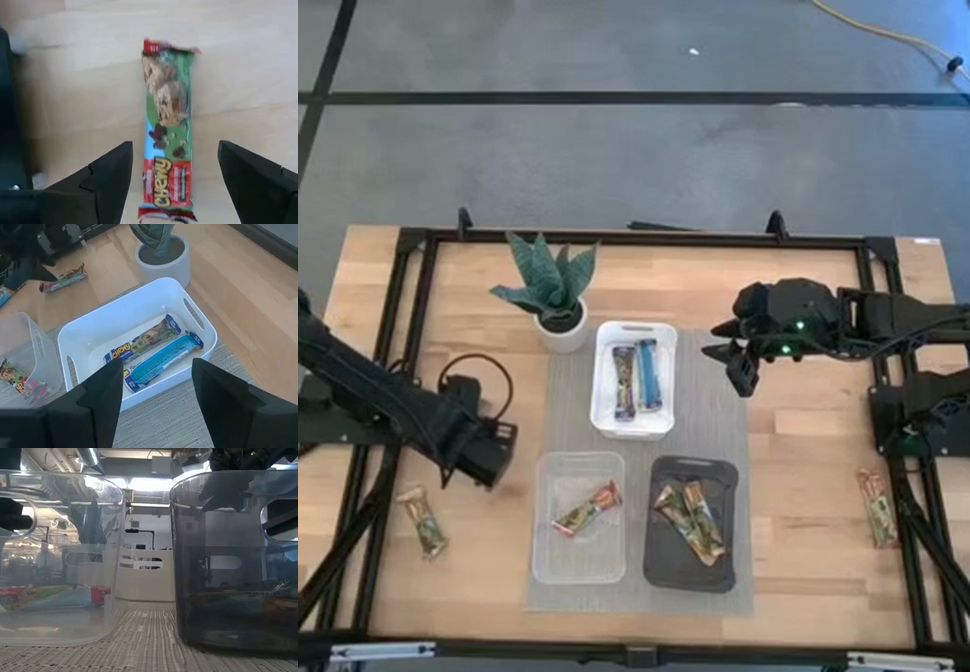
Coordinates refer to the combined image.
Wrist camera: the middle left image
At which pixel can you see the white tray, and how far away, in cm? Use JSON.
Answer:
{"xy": [76, 336], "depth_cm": 31.6}

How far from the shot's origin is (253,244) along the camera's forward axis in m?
0.407

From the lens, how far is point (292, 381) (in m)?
0.271

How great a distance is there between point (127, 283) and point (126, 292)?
2.7 centimetres

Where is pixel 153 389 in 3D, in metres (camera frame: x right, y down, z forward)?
(0.006, 0.071, 0.265)

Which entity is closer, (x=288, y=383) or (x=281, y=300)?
(x=288, y=383)

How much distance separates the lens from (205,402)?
3.61 inches

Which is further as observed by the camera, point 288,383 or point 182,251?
point 182,251

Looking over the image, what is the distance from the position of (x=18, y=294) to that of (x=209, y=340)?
491 mm

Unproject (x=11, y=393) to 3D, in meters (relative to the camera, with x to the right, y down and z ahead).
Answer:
(-0.252, 0.105, 0.353)

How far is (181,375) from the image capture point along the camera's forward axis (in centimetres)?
26.3

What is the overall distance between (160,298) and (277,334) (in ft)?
0.612

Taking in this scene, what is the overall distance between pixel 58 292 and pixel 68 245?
150mm

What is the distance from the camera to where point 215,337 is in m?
0.233

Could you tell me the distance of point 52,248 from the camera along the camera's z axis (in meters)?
0.526

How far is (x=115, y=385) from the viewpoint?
0.268 ft

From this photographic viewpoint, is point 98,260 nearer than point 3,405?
No

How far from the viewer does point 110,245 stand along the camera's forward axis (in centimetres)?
51.7
